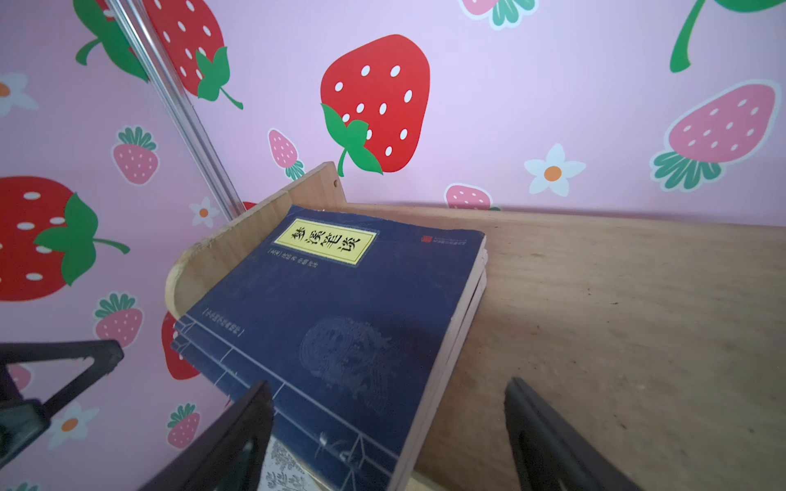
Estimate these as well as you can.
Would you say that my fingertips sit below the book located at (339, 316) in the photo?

Yes.

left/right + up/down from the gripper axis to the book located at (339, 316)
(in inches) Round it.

1 in to the left / 1 in down.

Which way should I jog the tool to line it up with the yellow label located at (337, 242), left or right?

Left.

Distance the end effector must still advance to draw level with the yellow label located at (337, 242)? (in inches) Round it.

5 in.

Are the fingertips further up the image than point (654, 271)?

No.

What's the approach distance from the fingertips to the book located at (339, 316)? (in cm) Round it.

6 cm.

